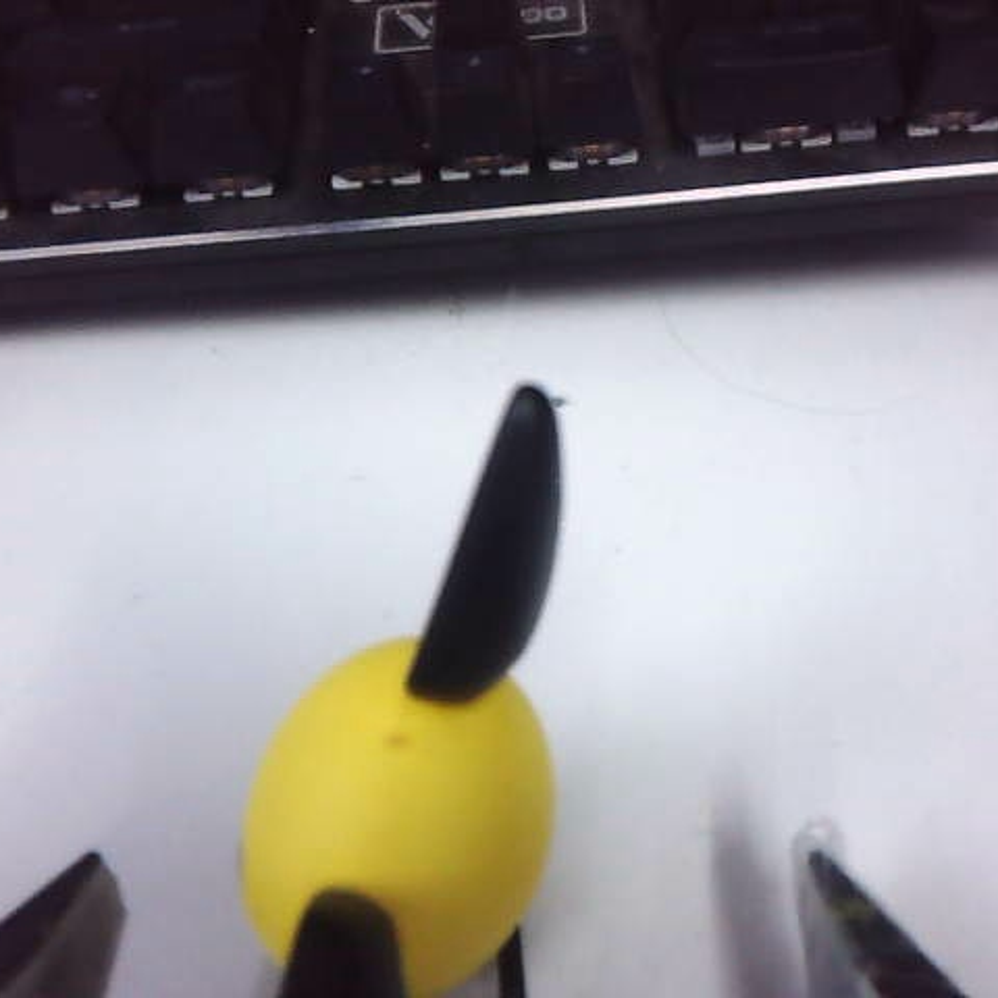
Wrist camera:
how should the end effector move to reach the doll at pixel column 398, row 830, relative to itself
0.1 in left, 0.7 in up and 0.4 in back
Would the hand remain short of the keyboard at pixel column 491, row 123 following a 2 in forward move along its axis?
Yes
